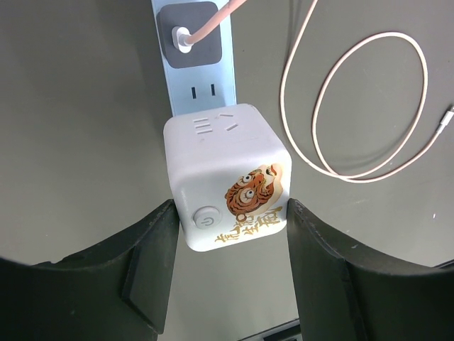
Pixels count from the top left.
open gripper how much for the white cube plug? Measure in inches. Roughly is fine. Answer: 2
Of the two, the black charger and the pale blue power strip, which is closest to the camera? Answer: black charger
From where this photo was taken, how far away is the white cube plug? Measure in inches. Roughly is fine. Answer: 5
